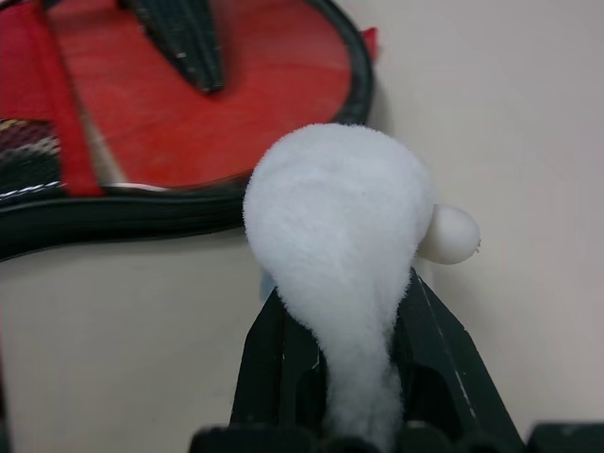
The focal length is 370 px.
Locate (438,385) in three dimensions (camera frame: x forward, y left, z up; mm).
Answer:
(58, -22, -25)

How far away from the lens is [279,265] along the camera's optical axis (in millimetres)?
65

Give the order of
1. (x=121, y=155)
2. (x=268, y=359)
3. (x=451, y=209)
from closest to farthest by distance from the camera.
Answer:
(x=268, y=359) → (x=451, y=209) → (x=121, y=155)

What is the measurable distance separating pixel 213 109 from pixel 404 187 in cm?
12.0

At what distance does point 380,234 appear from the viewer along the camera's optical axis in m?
0.069

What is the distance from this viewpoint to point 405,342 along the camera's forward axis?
6.3cm

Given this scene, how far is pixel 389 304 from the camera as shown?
0.220 ft

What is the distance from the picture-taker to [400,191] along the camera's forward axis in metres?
0.077

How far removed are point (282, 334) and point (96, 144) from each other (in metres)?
0.142

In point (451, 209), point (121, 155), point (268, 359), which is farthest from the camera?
point (121, 155)

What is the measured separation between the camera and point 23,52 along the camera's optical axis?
0.176 meters

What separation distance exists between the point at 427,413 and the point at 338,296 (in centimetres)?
2.4

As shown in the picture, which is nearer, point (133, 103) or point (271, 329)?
point (271, 329)

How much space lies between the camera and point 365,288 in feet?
0.208

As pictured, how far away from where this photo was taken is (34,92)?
16.9cm

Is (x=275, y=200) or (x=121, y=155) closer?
(x=275, y=200)

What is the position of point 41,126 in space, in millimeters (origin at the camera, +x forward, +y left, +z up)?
(163, 114, 44)

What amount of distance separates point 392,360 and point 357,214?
2.6cm

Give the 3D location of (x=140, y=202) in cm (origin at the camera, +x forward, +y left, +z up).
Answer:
(15.9, 6.8, 1.0)

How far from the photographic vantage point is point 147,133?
0.547 feet

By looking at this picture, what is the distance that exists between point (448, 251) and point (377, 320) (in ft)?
0.141

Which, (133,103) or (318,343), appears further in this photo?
(133,103)

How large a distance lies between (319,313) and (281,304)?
0.40 inches
